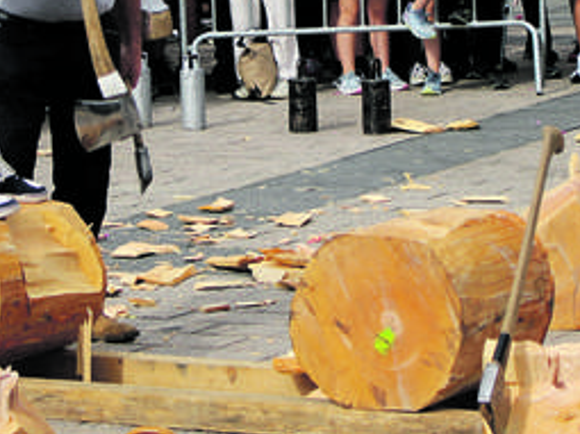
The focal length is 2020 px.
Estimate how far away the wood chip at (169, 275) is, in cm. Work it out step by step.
Edge pixels: (136, 276), (193, 275)
True size ≈ 22.0 cm
Size in pixels = √((193 − 136)² + (276 − 275)²) = 57 px
Distance = focal length × true size ÷ size in pixels = 2020 × 22.0 ÷ 57 = 779.6 cm
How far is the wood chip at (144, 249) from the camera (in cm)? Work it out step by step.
Edge pixels: (112, 250), (179, 250)
True size ≈ 27.3 cm
Size in pixels = 179 − 112 = 67 px
Distance = focal length × true size ÷ size in pixels = 2020 × 27.3 ÷ 67 = 823.1 cm
